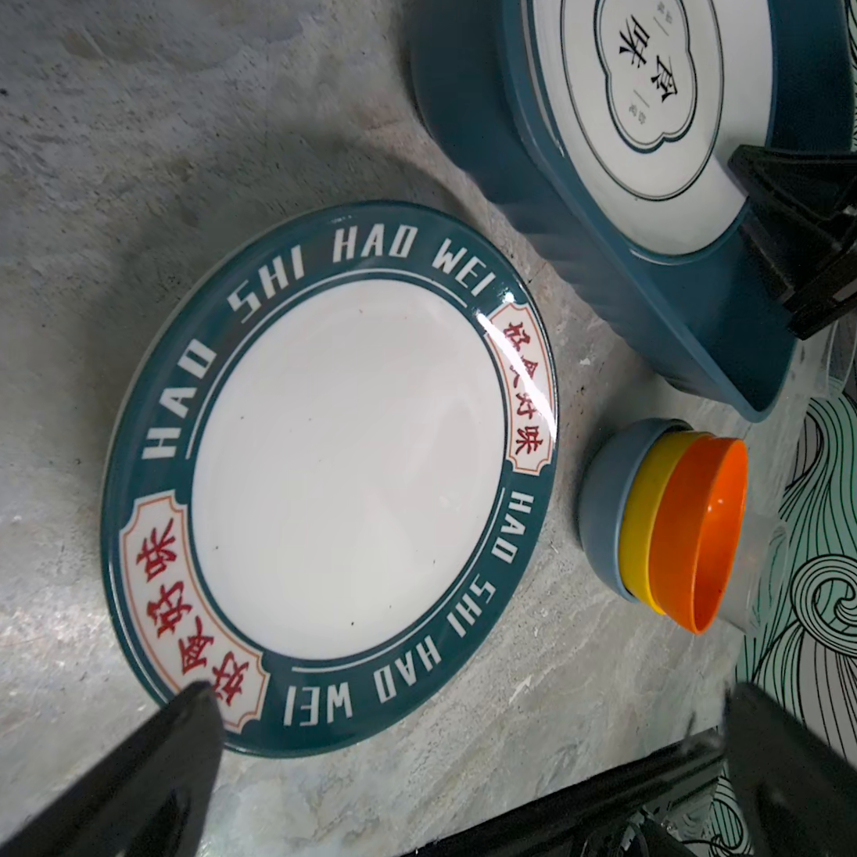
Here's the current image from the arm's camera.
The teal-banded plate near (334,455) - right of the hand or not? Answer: No.
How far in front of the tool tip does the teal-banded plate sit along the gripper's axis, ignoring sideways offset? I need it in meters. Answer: 0.119
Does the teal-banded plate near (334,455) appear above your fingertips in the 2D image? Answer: Yes.
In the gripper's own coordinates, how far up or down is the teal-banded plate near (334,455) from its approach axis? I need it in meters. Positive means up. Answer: -0.023
